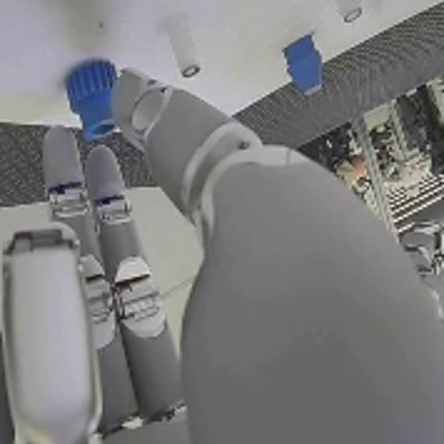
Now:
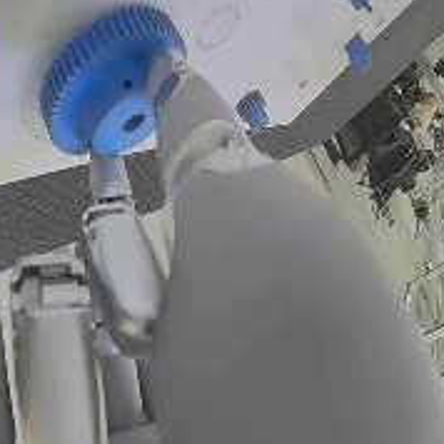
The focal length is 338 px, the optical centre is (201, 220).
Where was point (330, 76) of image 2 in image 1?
[256, 92]
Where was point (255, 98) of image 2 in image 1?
[99, 76]
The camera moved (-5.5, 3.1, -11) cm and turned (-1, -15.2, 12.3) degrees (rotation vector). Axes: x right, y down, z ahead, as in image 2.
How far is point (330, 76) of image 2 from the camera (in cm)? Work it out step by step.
Match in image 1: (256, 92)
Lens distortion: too large to triangulate
Depth by eye ≈ 33.3 cm
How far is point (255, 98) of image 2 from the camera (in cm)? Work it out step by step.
Match in image 1: (99, 76)
Lens distortion: too large to triangulate
Depth by eye ≈ 24.0 cm
